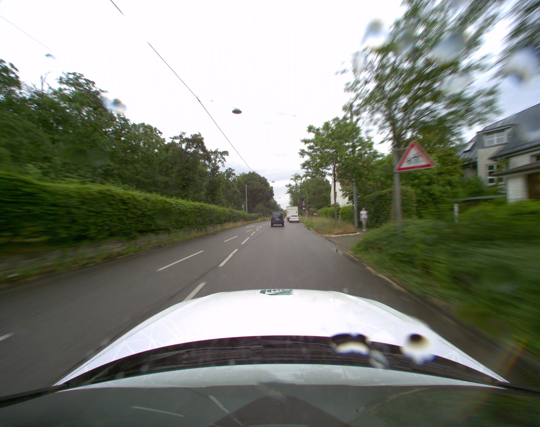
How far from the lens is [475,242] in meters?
3.53

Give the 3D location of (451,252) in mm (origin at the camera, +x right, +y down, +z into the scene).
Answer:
(3135, 695, 3562)

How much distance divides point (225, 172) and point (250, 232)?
56242mm

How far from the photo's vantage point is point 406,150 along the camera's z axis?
5.33 m

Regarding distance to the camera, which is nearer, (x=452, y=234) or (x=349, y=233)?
(x=452, y=234)

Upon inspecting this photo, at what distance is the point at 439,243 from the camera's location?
3.77 metres

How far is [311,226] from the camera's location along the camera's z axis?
69.0 feet

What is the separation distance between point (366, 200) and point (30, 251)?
18080 millimetres

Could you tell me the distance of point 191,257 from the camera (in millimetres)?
7124

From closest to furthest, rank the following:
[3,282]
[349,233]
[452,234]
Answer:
[452,234] < [3,282] < [349,233]

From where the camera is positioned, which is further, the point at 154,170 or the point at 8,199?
the point at 154,170

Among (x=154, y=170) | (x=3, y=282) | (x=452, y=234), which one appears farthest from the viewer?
(x=154, y=170)

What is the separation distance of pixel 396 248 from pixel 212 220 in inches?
687

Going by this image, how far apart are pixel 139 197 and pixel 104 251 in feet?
9.16

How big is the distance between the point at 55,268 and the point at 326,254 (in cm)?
845

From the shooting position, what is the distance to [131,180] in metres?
20.9

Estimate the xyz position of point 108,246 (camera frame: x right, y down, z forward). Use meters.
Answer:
(-6.51, 1.33, 7.94)

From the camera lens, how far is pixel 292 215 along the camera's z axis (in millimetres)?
36961

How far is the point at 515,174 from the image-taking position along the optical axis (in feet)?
35.7

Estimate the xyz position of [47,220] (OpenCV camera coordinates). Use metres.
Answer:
(-6.60, 0.25, 5.88)

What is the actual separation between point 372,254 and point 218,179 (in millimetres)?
37036

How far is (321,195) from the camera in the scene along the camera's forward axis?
5804 cm
